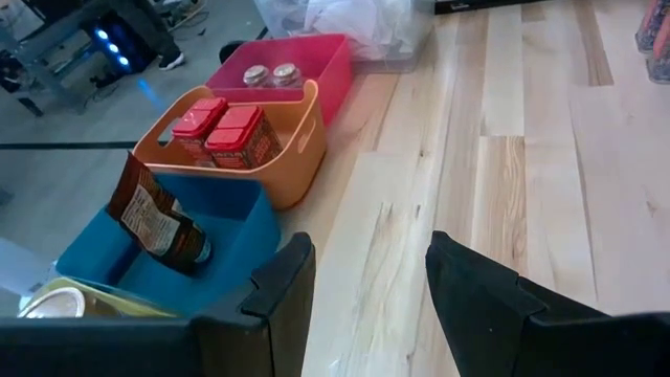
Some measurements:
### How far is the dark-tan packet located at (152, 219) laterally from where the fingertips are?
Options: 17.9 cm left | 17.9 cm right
17.9 cm left

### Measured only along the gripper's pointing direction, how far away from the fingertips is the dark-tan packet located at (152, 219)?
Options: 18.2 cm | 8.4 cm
18.2 cm

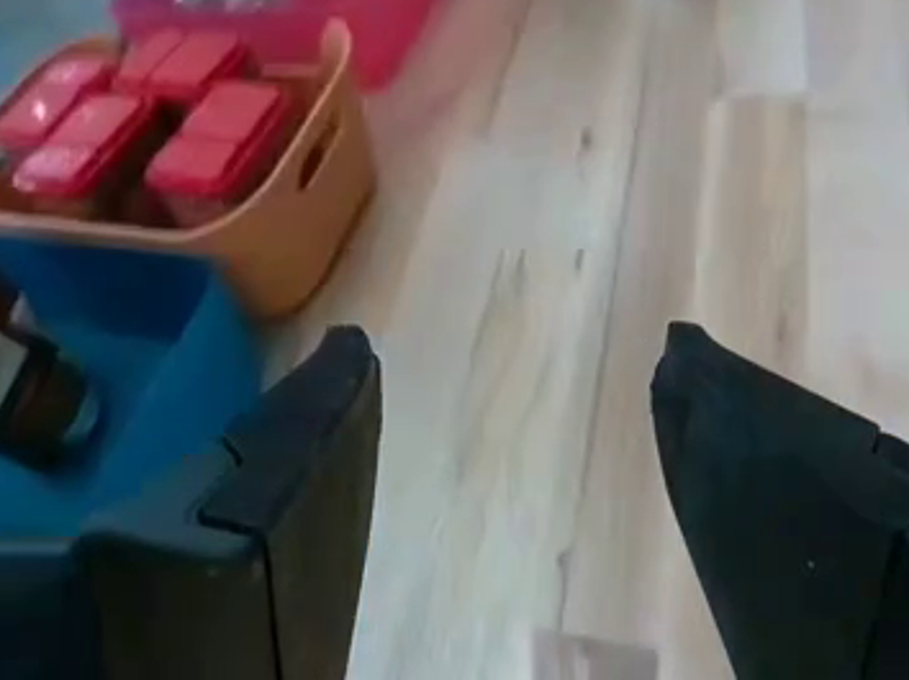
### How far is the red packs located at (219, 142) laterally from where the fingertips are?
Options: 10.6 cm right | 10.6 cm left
10.6 cm left

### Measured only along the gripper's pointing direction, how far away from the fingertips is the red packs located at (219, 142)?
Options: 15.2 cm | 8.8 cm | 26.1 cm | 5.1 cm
26.1 cm

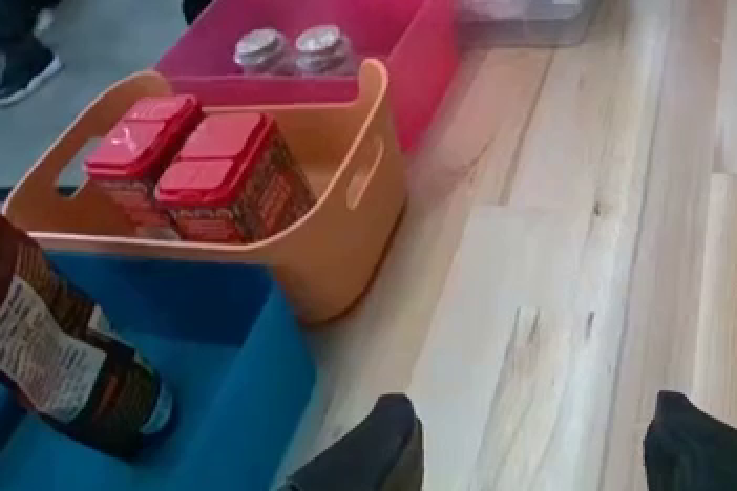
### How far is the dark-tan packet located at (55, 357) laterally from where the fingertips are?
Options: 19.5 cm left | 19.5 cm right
19.5 cm left

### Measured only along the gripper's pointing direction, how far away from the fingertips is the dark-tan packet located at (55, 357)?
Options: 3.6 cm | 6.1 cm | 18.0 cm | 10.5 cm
18.0 cm

